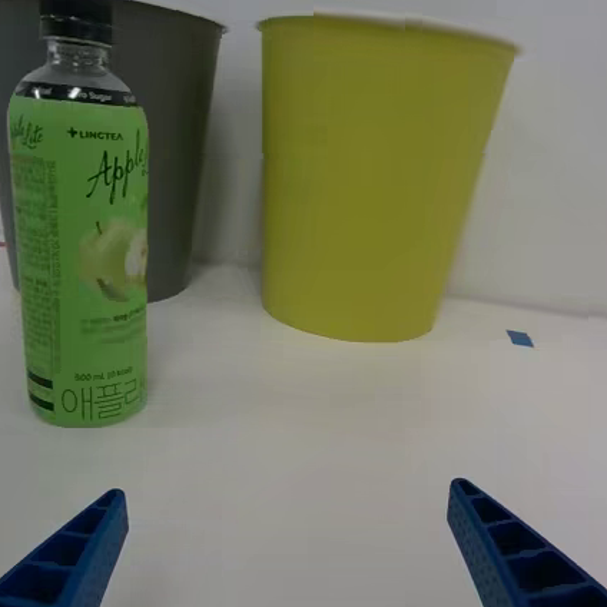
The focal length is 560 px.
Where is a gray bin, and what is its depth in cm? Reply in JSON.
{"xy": [172, 68], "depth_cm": 40.9}
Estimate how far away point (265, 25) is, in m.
0.41
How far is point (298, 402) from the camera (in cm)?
35.0
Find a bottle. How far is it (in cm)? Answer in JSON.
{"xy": [79, 153], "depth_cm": 24.3}
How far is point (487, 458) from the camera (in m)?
0.31
